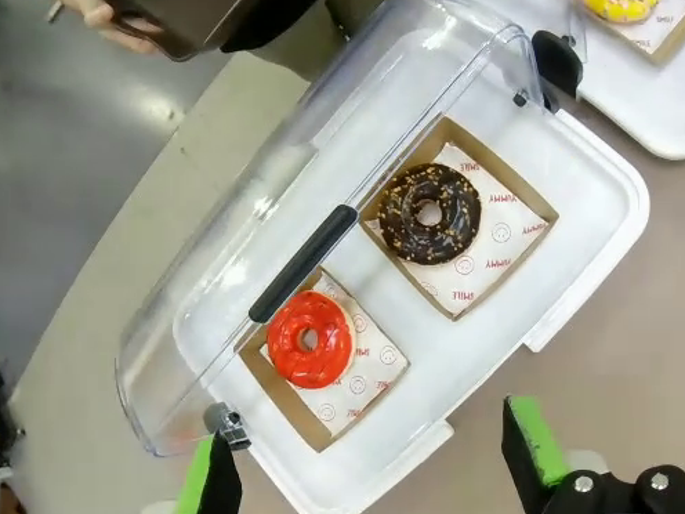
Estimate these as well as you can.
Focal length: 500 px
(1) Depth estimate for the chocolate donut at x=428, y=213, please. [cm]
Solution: 45 cm.
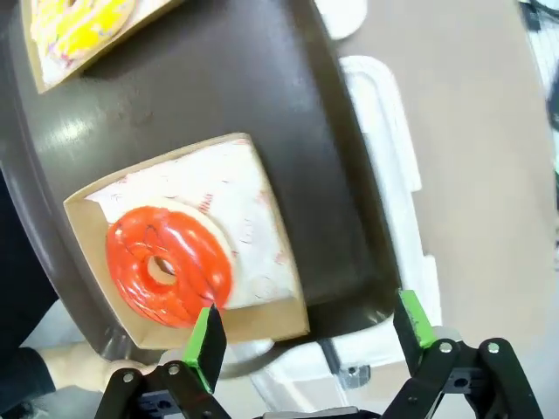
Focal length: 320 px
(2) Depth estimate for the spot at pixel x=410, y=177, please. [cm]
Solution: 37 cm.
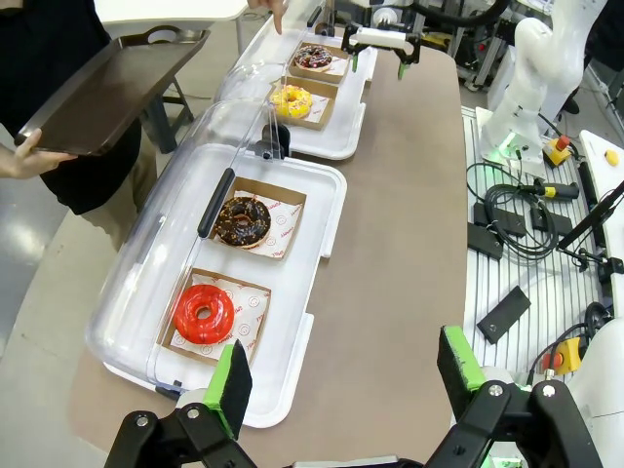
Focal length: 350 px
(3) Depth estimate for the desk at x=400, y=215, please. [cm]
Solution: 63 cm.
